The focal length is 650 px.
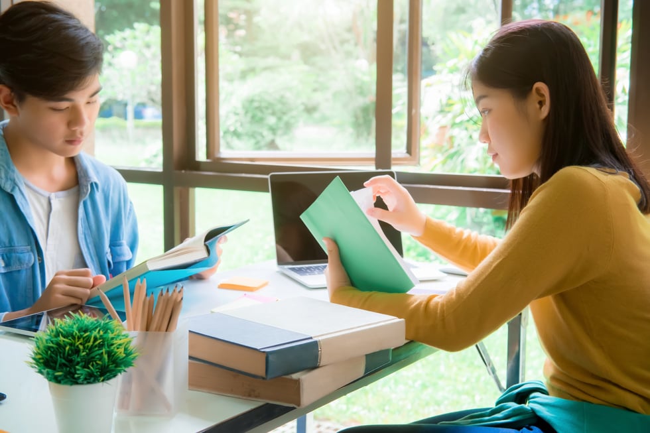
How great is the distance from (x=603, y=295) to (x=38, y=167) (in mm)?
1369

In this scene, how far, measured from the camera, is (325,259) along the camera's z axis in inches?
72.2

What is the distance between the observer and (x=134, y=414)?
0.86 m

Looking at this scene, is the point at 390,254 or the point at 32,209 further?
the point at 32,209

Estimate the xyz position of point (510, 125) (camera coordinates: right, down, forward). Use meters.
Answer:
(0.36, -0.18, 1.25)

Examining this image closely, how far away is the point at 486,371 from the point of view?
3078 millimetres

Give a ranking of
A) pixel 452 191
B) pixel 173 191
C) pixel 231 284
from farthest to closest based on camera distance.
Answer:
pixel 173 191 → pixel 452 191 → pixel 231 284

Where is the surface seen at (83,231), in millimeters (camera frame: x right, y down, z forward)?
(-637, 39, 1708)

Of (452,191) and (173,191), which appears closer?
(452,191)

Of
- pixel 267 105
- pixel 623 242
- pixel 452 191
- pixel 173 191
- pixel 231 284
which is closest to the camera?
pixel 623 242

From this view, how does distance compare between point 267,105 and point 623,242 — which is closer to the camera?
point 623,242

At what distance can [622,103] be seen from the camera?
2.06 m

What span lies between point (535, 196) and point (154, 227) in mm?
2886

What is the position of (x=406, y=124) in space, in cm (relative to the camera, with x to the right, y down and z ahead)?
(31, -35, 247)

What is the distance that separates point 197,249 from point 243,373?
0.48 m

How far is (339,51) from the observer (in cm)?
308

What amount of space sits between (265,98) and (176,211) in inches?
35.0

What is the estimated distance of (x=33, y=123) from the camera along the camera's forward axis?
158 centimetres

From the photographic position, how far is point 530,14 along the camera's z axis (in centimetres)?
254

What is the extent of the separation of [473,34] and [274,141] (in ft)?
3.42

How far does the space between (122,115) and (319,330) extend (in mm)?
2904

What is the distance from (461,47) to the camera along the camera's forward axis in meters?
2.76

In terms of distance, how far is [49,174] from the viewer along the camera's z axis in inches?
67.0
